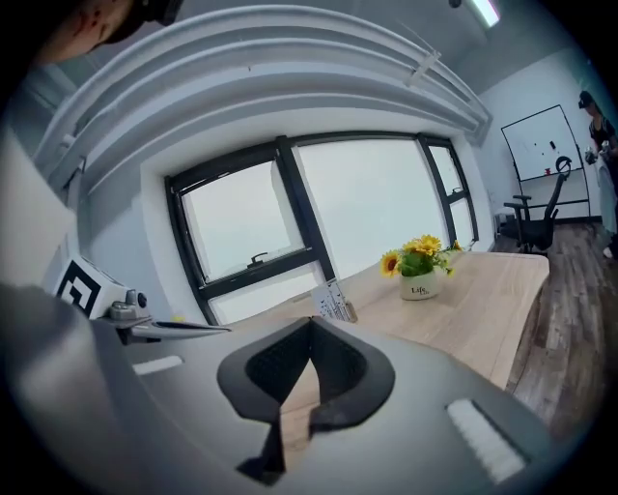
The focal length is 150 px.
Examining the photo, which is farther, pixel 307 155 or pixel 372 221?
pixel 372 221

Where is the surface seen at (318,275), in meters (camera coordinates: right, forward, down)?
(0.053, 1.055, 0.220)

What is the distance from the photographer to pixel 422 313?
0.306 meters

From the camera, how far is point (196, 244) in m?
0.900

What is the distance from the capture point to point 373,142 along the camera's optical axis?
120.6 centimetres

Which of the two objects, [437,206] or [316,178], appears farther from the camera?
[437,206]

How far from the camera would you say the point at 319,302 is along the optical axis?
392 millimetres

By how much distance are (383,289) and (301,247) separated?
67.0 centimetres

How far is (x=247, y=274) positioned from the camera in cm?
92.6

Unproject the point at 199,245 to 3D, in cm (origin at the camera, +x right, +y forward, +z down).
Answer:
(-81.2, 90.9, -0.1)

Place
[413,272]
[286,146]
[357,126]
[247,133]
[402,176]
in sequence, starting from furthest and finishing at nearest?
[402,176]
[357,126]
[286,146]
[247,133]
[413,272]

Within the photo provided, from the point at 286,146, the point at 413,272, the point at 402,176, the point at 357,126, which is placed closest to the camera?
the point at 413,272

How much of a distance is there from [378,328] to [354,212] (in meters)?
0.986

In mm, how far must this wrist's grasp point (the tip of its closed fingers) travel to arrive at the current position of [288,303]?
636

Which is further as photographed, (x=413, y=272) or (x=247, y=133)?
(x=247, y=133)

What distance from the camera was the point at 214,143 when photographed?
2.381ft

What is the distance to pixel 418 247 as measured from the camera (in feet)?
1.220

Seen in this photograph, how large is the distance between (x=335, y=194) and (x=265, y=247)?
0.690 m

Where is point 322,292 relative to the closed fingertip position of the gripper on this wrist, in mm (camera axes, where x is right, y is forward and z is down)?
(39, 296, 82)

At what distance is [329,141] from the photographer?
1.105 meters

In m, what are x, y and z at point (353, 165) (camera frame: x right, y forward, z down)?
(0.379, 1.164, -0.701)

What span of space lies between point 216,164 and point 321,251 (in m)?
0.982

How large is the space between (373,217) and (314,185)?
1.884 feet

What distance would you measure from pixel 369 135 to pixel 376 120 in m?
0.177

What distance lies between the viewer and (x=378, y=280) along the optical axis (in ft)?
1.947

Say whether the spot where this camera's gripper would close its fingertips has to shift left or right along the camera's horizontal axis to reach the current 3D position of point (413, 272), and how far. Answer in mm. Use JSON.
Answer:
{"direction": "right", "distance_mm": 303}

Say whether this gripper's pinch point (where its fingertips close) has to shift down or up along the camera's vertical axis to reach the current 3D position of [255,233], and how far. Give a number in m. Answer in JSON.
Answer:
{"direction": "up", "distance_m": 0.137}
